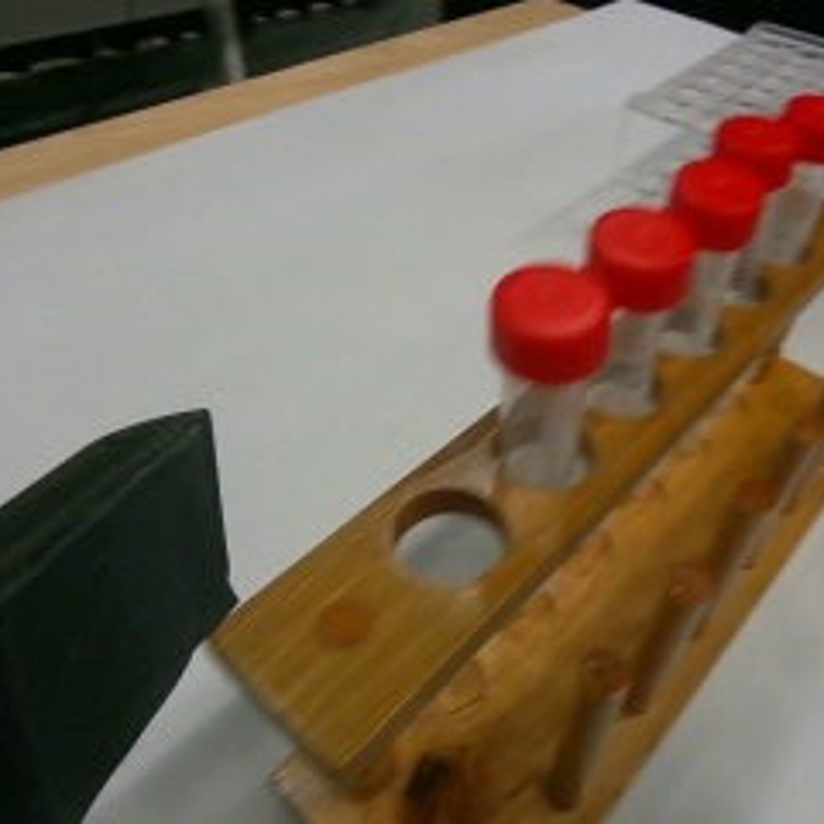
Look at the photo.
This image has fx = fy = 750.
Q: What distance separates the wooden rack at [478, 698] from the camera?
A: approximately 19.5 cm
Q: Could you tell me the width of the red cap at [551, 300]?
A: approximately 1.9 cm
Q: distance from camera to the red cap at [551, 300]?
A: approximately 12.8 cm
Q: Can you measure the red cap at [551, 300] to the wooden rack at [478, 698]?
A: approximately 11.7 cm
